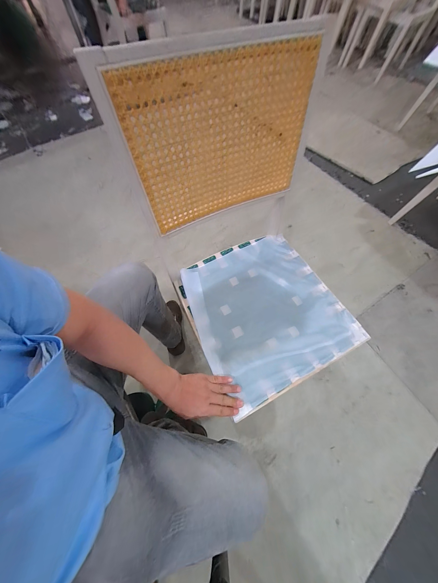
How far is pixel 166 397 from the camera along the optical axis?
1.393 ft

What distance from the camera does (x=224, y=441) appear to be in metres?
0.488

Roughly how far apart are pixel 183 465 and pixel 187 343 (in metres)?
0.595

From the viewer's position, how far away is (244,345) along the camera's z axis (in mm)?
556

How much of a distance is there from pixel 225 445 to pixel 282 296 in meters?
0.423

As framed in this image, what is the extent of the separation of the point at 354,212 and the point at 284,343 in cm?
123.6

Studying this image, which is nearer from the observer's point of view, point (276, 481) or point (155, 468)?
point (155, 468)

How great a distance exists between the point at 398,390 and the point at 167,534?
1.065m

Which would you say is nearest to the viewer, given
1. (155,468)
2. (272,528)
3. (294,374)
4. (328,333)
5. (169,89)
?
(169,89)

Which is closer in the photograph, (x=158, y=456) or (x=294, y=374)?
(x=158, y=456)

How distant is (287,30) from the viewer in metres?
0.329

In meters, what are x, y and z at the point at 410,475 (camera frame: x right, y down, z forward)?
(0.753, 0.724, 0.780)

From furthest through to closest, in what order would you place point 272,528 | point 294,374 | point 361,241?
point 361,241
point 272,528
point 294,374

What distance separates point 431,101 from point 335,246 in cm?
161.5

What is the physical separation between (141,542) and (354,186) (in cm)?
191.3

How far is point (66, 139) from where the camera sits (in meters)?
1.672

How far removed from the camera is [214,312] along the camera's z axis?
23.46 inches

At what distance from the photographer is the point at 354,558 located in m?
0.674

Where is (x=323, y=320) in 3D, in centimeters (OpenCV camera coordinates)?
(30.8, 8.6, 58.7)

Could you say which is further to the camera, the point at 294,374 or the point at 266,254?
the point at 266,254

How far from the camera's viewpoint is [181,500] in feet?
1.126

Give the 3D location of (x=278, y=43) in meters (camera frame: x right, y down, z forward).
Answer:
(0.099, -0.411, 0.329)

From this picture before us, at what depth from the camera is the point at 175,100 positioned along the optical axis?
1.101 feet
